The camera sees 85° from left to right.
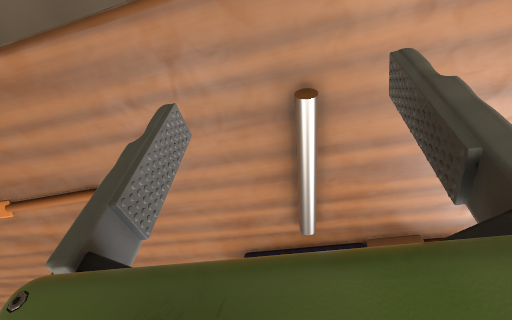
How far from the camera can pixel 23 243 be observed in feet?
1.90

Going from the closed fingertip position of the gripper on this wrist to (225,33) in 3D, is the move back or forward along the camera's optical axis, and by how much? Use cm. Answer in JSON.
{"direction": "forward", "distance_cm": 13.8}

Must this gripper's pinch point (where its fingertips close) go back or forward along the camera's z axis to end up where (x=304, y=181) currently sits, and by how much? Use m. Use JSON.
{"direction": "forward", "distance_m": 0.229}

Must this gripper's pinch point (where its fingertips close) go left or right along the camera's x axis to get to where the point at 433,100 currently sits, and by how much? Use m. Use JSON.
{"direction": "right", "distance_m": 0.046}

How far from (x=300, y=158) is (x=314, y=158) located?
0.056 feet

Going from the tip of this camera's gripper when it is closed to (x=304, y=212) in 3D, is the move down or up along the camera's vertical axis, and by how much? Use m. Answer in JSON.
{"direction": "down", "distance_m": 0.108}

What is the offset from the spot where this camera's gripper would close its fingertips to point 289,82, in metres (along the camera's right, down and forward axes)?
(0.026, -0.055, 0.167)

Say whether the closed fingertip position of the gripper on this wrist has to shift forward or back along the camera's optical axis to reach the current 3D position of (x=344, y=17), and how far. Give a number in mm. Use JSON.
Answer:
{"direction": "forward", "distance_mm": 121}

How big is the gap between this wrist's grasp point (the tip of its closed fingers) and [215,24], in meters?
0.18

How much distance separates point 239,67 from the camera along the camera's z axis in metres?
0.30

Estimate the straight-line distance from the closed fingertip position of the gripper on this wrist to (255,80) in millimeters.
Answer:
178

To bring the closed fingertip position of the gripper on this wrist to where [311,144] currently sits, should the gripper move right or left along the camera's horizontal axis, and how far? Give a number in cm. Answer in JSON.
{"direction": "right", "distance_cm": 5.4}

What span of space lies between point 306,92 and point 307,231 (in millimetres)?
230

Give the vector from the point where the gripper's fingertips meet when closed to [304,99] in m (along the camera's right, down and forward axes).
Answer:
(0.039, -0.032, 0.151)

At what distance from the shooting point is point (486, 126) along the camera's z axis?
7.4cm

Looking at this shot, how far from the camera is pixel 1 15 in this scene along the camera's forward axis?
3.308ft

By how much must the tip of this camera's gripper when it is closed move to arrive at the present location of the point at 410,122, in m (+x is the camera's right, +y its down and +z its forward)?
(0.050, 0.016, -0.031)

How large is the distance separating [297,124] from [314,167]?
0.07 meters

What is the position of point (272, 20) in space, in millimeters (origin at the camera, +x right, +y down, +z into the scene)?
(16, -134, 270)

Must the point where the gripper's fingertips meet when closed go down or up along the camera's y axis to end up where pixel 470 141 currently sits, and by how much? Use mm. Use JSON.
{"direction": "down", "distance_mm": 26}
